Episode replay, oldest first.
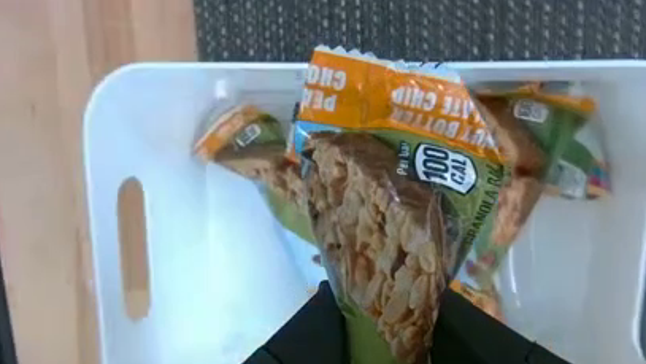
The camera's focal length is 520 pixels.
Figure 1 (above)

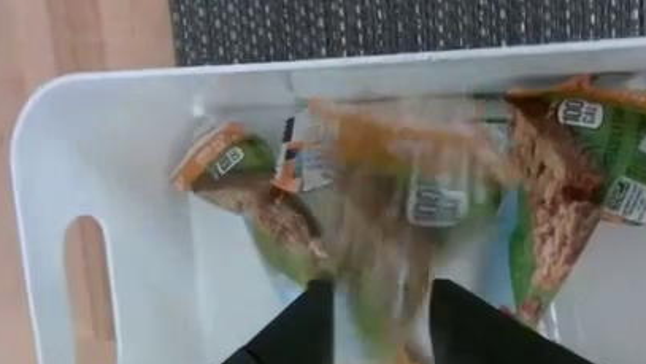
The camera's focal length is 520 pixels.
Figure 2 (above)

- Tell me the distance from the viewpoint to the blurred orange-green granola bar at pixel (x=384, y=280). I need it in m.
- 0.166 meters
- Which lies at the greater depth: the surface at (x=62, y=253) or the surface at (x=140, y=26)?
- the surface at (x=140, y=26)
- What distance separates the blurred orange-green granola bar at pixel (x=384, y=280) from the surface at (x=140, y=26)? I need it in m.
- 0.145 meters
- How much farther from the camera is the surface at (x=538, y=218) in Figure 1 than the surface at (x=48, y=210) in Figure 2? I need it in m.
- 0.073 meters
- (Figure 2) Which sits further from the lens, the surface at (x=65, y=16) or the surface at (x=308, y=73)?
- the surface at (x=65, y=16)
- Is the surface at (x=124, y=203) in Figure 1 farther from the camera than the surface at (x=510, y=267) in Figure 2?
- yes
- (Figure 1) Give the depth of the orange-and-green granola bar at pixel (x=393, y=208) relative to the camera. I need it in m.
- 0.083 meters
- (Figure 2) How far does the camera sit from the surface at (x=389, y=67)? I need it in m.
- 0.120 meters
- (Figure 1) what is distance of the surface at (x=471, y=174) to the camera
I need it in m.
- 0.091 meters
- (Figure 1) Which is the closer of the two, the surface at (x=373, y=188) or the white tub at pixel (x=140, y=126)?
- the surface at (x=373, y=188)
